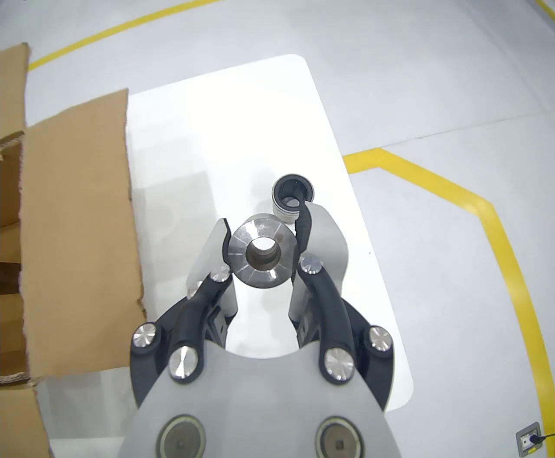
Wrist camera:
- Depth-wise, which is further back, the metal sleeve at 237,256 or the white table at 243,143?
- the white table
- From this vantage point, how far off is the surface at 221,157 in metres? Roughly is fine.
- 0.35 meters
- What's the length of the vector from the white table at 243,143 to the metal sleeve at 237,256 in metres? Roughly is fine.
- 0.29 meters
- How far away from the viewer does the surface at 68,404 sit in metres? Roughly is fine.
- 0.28 meters
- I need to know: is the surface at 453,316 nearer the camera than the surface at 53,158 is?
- no
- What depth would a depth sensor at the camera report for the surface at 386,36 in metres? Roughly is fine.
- 1.13 meters
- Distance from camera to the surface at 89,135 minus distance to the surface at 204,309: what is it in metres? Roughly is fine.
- 0.10 meters
